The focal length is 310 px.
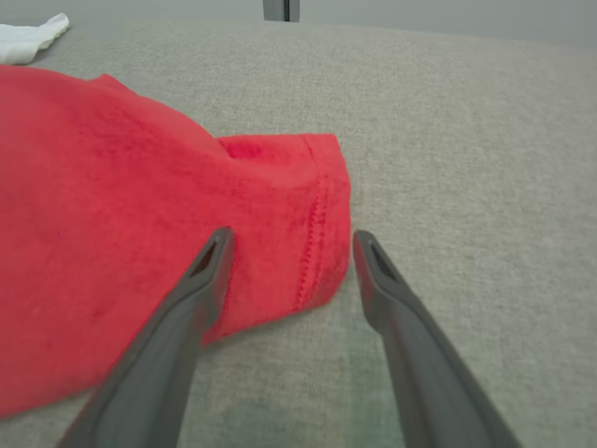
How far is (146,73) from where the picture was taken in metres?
0.197

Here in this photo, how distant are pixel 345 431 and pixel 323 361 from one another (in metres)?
0.020

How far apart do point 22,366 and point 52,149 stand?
0.094 metres

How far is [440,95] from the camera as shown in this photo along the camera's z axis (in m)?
0.185

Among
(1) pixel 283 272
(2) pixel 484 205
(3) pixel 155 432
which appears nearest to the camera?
(3) pixel 155 432

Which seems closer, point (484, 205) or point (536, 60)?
point (484, 205)

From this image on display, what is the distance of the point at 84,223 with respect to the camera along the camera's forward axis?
121 millimetres

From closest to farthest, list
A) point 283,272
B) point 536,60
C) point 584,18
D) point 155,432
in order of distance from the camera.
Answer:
point 155,432 → point 283,272 → point 536,60 → point 584,18

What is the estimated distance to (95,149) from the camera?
0.137 meters

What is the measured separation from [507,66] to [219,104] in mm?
207

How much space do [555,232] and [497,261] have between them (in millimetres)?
34

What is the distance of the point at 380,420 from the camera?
0.090 m

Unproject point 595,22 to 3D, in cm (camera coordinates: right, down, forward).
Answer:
(44.7, -30.4, 42.8)

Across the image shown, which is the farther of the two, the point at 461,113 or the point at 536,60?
the point at 536,60

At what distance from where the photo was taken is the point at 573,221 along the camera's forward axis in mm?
131

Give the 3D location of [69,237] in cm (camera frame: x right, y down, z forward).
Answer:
(-9.0, 0.5, 11.7)

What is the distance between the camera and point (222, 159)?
0.134m

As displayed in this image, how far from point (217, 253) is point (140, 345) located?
1.33 inches

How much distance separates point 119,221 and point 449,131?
0.168m

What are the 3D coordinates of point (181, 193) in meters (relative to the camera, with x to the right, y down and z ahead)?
(-0.049, -0.013, 0.128)

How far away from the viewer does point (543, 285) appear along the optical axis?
11.4cm

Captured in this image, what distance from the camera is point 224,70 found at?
0.657 feet

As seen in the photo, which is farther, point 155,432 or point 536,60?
point 536,60
